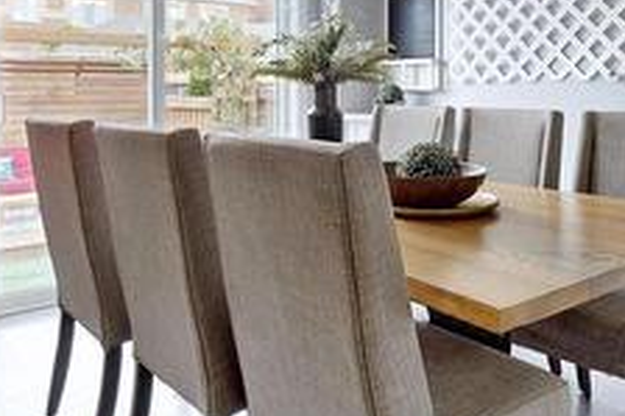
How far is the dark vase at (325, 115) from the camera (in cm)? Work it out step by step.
Edge pixels: (326, 81), (326, 141)
Physical size ≈ 20.0 cm
Size in pixels = 141 - 81 = 60 px
Focal length ≈ 640 px
Distance = focal length × physical size / size in pixels = 640 × 20.0 / 60 = 213.3 cm
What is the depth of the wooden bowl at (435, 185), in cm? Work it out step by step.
Edge pixels: (386, 175), (486, 178)
Physical size ≈ 25.8 cm
Size in pixels = √((486 - 386)² + (178 - 175)²) = 100 px
Distance = focal length × physical size / size in pixels = 640 × 25.8 / 100 = 165.1 cm
